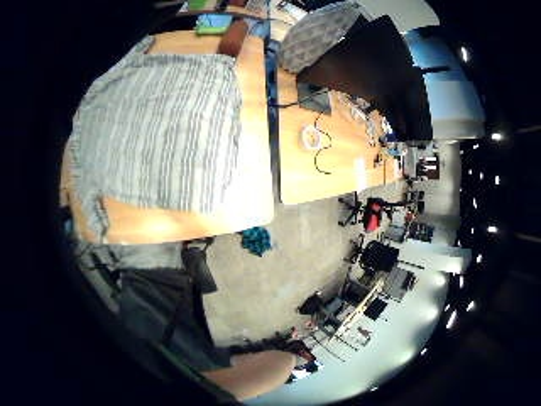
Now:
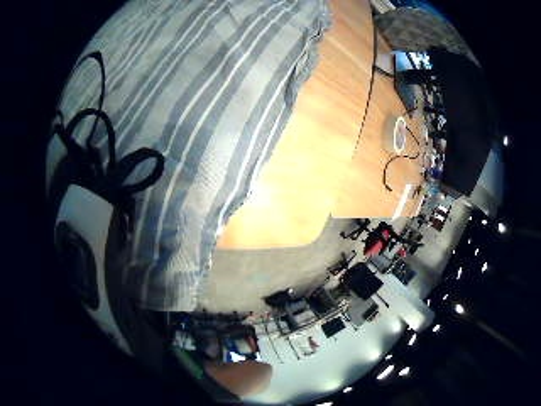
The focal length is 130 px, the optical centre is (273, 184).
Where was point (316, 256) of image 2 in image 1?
[327, 251]
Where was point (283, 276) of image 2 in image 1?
[305, 282]
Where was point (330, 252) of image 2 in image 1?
[338, 244]
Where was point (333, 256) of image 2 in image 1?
[343, 246]
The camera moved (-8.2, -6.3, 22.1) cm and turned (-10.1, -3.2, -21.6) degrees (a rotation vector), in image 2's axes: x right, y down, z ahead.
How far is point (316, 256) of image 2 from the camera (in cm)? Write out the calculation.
Same point in image 1: (327, 251)
Lens distortion: too large to triangulate
Depth by eye: about 161.8 cm
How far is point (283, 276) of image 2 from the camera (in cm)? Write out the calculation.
Same point in image 1: (305, 282)
Lens distortion: too large to triangulate
Depth by eye: about 152.4 cm
